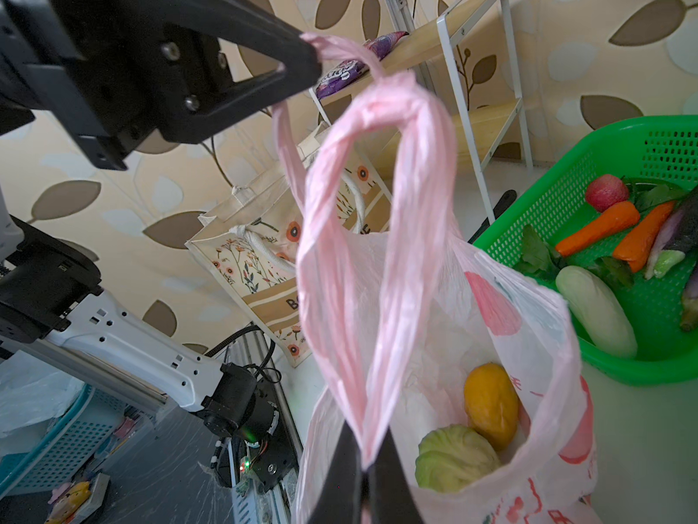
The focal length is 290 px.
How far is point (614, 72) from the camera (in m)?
0.471
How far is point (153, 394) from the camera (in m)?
0.714
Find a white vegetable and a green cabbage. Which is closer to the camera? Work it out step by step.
White vegetable: pixel (594, 304), depth ~ 34.7 cm
Green cabbage: pixel (457, 457), depth ~ 28.9 cm
Comparison: 28.9 < 34.7
Answer: green cabbage
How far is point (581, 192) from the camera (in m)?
0.492
